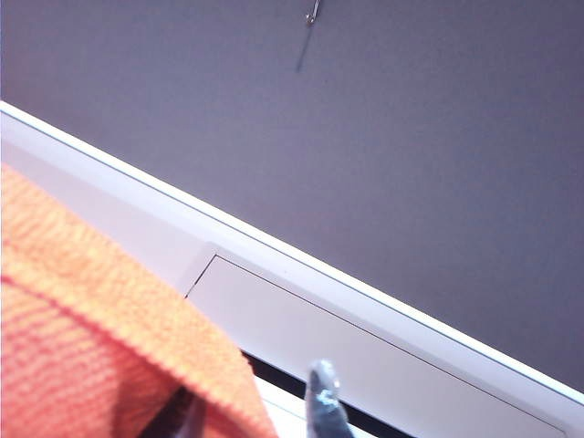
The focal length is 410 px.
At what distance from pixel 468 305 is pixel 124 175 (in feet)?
1.16

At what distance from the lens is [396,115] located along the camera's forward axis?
1.001 feet

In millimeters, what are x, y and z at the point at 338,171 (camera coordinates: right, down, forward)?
(35, -38, 342)

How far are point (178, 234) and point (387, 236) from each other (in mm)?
191

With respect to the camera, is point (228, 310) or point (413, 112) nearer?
point (413, 112)

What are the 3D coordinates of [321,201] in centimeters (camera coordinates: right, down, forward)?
(2.1, -1.4, 36.4)

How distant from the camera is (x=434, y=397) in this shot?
0.36m

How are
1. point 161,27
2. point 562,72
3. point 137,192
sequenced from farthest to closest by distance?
point 137,192 > point 161,27 > point 562,72

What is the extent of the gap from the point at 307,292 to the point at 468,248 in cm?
14.8

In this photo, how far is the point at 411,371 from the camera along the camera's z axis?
374mm

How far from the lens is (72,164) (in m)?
0.40

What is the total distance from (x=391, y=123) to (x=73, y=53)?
0.27m

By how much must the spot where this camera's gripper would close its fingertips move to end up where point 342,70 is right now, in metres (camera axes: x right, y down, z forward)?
(0.041, -0.142, 0.202)

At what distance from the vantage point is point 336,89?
0.31 metres

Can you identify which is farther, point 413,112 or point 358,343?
point 358,343

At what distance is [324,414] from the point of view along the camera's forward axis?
82 millimetres

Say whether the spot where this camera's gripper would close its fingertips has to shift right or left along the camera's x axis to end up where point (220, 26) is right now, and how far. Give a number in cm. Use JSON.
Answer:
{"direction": "left", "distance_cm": 4.7}

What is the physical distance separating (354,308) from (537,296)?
6.23 inches

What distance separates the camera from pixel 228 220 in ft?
1.35

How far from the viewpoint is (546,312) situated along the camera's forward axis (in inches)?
14.45

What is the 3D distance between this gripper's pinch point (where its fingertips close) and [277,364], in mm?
243

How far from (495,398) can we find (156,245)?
13.49 inches

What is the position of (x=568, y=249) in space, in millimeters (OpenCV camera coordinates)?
(213, 25, 329)

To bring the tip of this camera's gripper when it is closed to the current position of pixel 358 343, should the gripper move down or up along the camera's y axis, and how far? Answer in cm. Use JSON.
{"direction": "down", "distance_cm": 7.6}

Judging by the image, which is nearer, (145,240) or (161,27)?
(161,27)

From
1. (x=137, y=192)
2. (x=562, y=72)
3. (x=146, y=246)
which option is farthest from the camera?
(x=137, y=192)

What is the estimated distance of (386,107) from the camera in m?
0.30
